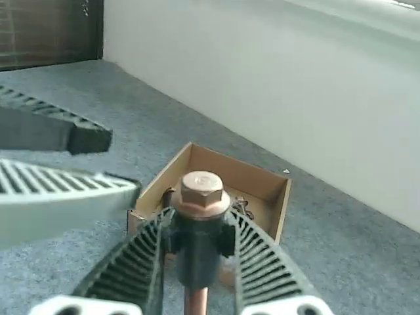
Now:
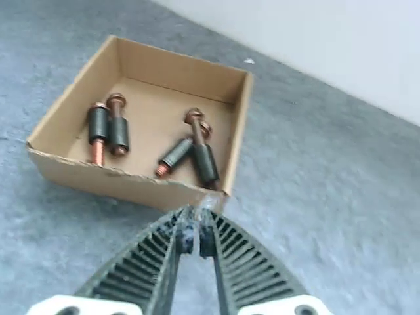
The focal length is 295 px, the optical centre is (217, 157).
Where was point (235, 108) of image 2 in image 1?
[275, 206]
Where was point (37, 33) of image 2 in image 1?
[130, 133]
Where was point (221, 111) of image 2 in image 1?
[262, 206]
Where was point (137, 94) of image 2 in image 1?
hidden
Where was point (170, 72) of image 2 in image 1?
[226, 171]
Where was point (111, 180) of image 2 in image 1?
hidden
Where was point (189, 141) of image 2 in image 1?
hidden
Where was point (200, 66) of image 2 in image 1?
[250, 169]
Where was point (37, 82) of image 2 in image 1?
[127, 167]
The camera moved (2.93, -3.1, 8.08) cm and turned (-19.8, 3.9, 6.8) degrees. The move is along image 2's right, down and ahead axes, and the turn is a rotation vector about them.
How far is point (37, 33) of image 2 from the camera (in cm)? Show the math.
Same point in image 1: (130, 133)
Lens distortion: small
With the camera's turn undone = (130, 133) rotated by (19.8, -3.9, -6.8) degrees = (90, 35)
Shift in x = 90 - 37 = 53 px
Pixels from centre = 90 - 217 = -127 px
Depth = (focal length * move right - pixels from centre * move ahead) / shift = (295 * 2.93 - (-127) * 8.08) / 53 = (864.35 - (-1026.16)) / 53 = 1890.51 / 53 = 35.7 cm
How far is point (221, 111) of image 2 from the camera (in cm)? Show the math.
Same point in image 1: (262, 206)
Lens distortion: small
With the camera's turn undone = (262, 206) rotated by (19.8, -3.9, -6.8) degrees = (241, 99)
Shift in x = 241 - 221 = 20 px
Pixels from centre = 241 - 217 = 24 px
Depth = (focal length * move right - pixels from centre * move ahead) / shift = (295 * 2.93 - 24 * 8.08) / 20 = (864.35 - 193.92) / 20 = 670.43 / 20 = 33.5 cm
